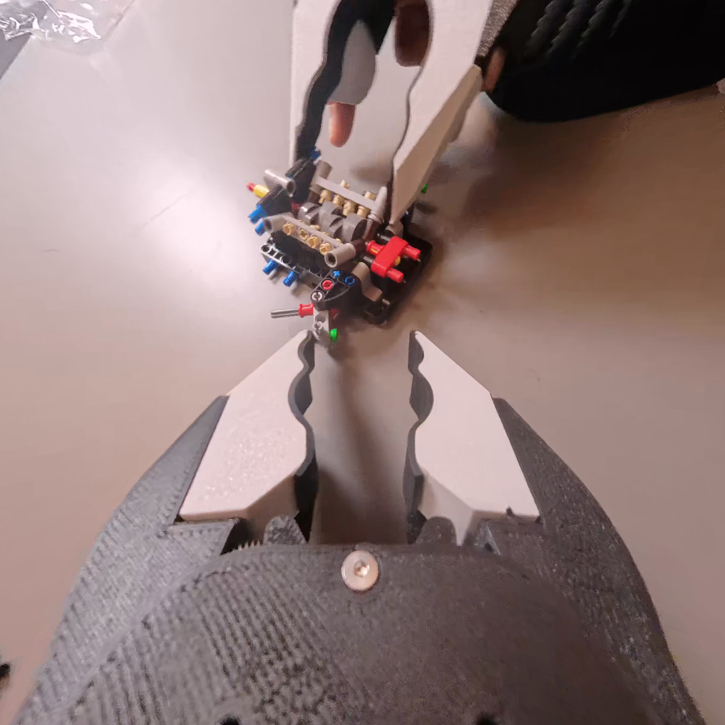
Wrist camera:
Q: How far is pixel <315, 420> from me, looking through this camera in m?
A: 0.156 m
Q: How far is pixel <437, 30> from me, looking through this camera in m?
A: 0.117 m
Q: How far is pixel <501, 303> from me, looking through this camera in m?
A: 0.170 m
